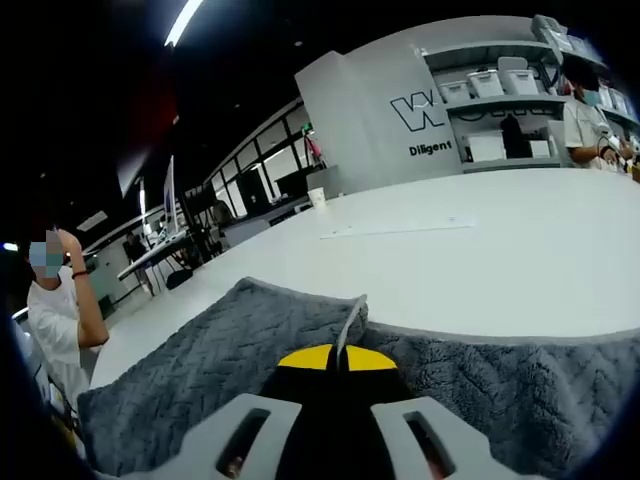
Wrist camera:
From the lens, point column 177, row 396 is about 4 in away.
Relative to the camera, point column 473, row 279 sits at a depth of 8 in.
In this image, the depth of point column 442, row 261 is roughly 11 in.
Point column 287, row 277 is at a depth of 12 in.
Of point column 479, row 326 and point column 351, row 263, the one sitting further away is point column 351, row 263.
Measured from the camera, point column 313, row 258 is 14 in away.
